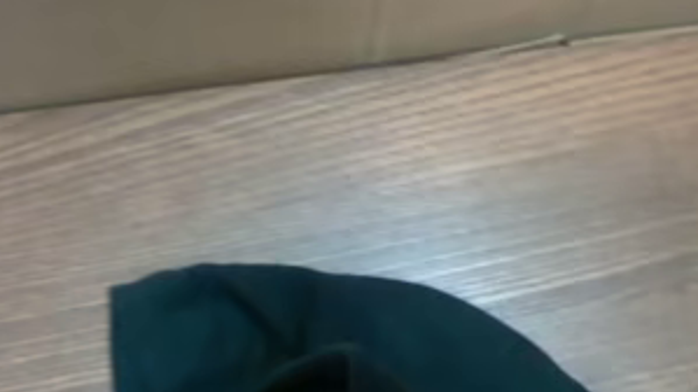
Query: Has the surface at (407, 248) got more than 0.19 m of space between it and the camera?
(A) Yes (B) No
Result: A
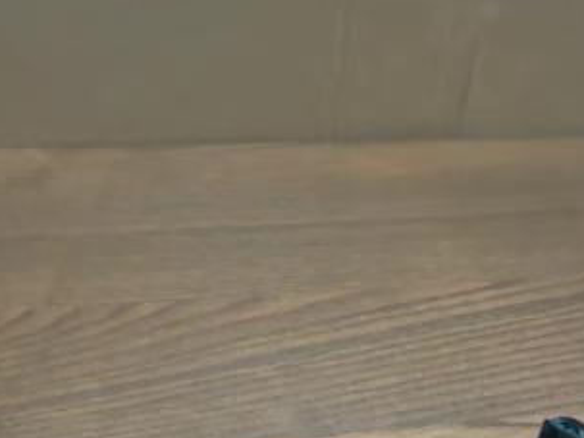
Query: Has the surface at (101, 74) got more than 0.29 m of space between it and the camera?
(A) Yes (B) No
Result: A
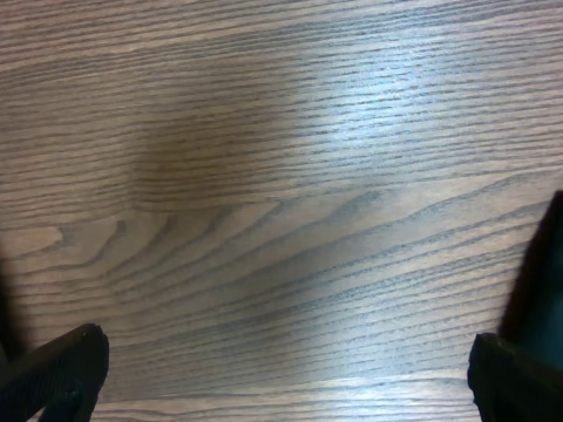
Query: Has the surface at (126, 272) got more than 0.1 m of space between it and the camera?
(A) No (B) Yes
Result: B
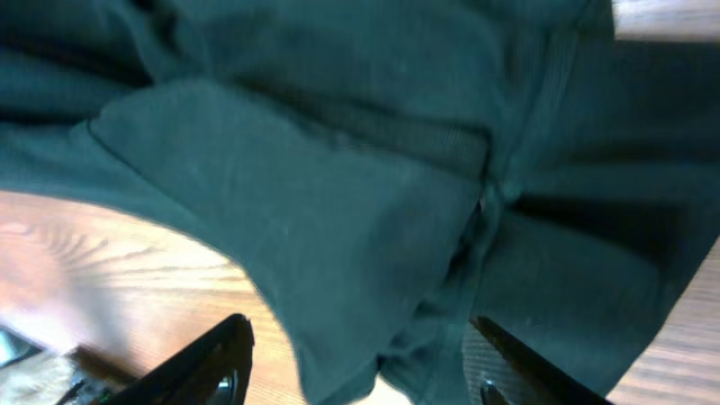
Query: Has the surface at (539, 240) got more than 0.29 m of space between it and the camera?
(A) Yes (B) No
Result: B
